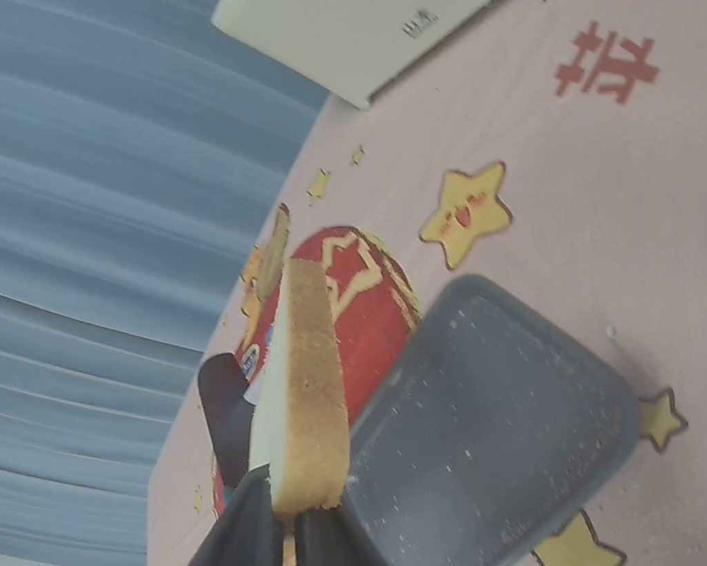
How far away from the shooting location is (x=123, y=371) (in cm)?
103.2

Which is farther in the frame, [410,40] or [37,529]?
[37,529]

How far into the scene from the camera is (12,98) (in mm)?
531

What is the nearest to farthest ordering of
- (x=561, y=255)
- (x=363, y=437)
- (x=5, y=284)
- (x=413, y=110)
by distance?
1. (x=561, y=255)
2. (x=363, y=437)
3. (x=413, y=110)
4. (x=5, y=284)

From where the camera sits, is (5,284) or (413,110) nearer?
(413,110)

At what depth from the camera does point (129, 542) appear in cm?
184.8

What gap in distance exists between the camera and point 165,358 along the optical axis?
1.059 m

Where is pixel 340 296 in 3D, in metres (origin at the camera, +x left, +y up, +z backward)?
(0.009, -0.010, -0.272)

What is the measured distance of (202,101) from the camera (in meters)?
0.724

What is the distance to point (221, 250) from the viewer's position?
971 millimetres

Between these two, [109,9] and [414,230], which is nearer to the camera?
[414,230]

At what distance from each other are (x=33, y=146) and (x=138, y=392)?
0.903 metres

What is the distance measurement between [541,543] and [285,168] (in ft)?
2.977

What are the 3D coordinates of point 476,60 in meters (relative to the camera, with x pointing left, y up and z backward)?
(-0.086, 0.147, -0.214)

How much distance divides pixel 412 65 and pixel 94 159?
0.791 meters

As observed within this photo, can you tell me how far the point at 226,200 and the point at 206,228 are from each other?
9.6cm

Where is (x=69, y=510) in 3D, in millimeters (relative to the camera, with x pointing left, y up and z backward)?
(1605, -1354, -1433)

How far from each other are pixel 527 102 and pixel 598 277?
10.4 cm

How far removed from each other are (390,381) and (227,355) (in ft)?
0.656

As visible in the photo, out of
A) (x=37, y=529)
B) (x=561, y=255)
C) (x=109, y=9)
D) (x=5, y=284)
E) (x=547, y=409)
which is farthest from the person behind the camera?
(x=37, y=529)

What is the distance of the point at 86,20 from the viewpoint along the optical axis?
52.4 centimetres

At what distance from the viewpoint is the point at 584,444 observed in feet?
0.353

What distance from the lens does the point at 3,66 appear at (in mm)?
485
